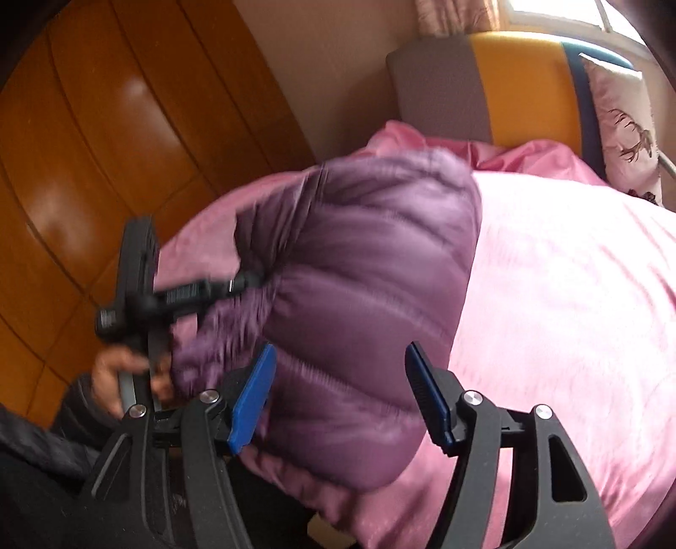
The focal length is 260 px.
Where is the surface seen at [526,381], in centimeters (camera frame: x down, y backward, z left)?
(8.0, -16.1, -15.6)

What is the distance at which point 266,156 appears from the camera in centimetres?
128.0

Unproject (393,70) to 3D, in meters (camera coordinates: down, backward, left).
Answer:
(-0.827, -0.738, -0.219)

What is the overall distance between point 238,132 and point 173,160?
15.01 inches

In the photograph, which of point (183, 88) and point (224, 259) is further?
point (183, 88)

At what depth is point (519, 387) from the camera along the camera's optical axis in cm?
16.1

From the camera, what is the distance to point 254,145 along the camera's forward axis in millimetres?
1191

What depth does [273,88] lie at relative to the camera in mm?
1165

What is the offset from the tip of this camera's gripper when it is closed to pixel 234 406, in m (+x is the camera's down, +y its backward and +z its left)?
(0.003, 0.056, 0.034)

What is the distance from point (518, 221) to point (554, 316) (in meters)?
0.160

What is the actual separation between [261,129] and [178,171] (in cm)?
53.1

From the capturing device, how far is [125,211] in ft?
2.551

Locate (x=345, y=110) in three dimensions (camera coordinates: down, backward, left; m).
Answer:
(-0.933, -1.181, -0.047)

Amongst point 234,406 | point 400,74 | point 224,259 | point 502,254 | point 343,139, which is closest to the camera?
point 234,406

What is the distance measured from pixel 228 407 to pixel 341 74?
1.467 meters

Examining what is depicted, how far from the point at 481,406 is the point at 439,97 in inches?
39.70

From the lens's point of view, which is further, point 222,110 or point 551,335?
point 222,110

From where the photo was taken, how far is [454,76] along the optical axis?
2.045 ft

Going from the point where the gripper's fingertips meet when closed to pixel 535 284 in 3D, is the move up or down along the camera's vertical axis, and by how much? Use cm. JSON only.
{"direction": "up", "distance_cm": 3.6}

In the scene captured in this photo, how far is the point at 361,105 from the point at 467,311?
1.289 meters

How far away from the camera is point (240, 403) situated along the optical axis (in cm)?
7.5

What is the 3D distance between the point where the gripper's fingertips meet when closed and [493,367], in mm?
148

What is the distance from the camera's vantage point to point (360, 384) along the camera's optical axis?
0.466 feet

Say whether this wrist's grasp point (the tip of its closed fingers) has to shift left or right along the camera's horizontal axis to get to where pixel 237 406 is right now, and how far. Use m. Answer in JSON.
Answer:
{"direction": "left", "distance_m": 0.033}

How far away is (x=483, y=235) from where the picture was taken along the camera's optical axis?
0.294 m

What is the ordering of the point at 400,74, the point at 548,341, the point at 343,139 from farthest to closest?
the point at 343,139
the point at 400,74
the point at 548,341

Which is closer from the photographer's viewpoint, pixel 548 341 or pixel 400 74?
pixel 548 341
